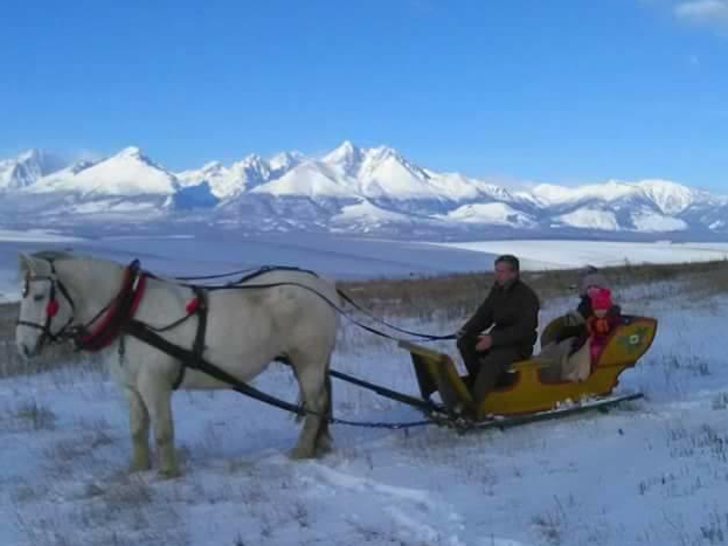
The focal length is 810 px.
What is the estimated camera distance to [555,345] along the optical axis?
26.4 feet

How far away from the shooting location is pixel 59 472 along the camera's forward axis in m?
7.04

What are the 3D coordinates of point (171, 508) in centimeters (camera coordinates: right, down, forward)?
(-138, 168, 582)

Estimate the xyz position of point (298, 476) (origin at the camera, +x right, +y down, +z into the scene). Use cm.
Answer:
(-53, 164, 654)

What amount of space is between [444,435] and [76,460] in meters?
3.40

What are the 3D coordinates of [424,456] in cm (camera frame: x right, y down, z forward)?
(52, 157, 691)

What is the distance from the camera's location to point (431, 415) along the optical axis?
759 cm

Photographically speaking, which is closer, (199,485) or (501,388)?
(199,485)

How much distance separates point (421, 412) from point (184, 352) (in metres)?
2.95

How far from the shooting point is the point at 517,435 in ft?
24.1

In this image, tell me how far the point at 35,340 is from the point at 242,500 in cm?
205

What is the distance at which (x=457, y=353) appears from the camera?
12.7 metres

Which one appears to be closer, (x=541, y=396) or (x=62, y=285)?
(x=62, y=285)

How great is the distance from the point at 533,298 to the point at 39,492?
4612mm

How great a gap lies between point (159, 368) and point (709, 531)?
13.8ft

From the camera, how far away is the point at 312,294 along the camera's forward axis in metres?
7.27

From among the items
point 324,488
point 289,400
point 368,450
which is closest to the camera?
point 324,488

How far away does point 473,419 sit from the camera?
749 centimetres

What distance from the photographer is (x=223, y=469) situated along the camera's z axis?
6.93 metres

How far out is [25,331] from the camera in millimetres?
6328

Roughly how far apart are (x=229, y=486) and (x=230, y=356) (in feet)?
3.64

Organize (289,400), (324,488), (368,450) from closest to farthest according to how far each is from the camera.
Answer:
(324,488) → (368,450) → (289,400)

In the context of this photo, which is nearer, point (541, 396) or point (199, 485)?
point (199, 485)
